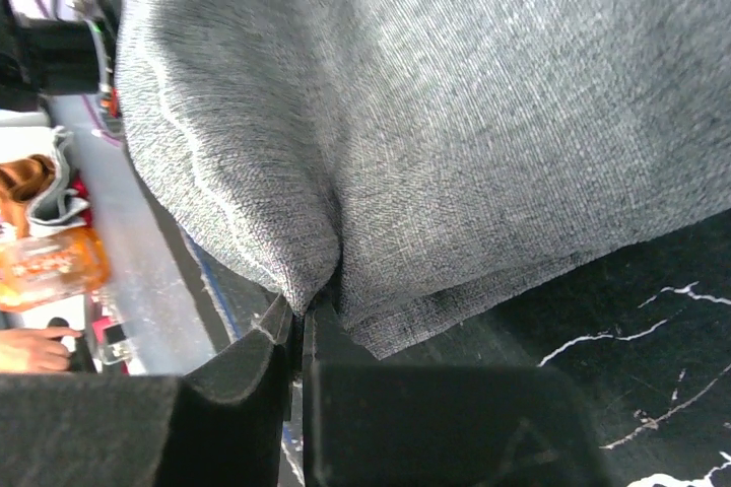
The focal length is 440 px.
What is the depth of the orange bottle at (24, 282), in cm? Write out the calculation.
Physical size ≈ 9.8 cm
Edges: (12, 241), (32, 307)
Size in pixels = √((32 - 12)² + (307 - 241)²) = 69 px
Distance = focal length · physical size / size in pixels = 440 · 9.8 / 69 = 62.5 cm
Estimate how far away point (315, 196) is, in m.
0.136
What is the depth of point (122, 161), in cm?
46.6
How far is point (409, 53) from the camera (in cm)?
13.8
